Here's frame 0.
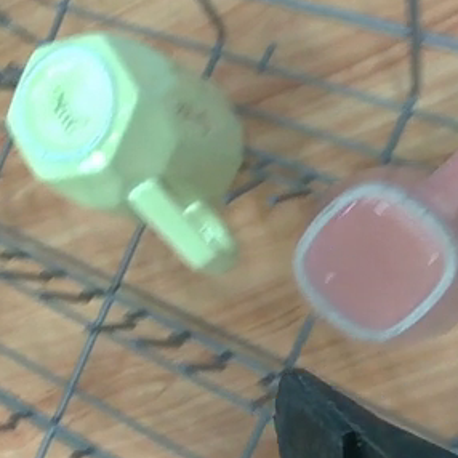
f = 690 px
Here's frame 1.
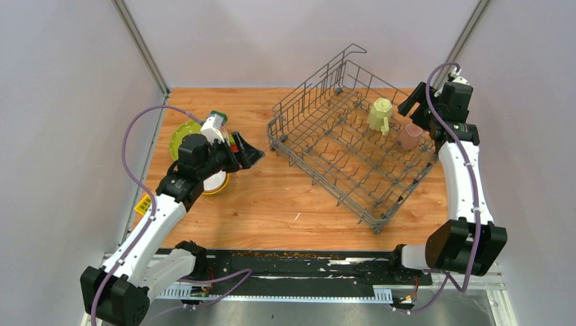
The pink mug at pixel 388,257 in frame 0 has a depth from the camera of 9.2 inches.
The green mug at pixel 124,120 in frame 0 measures 2.8 inches across.
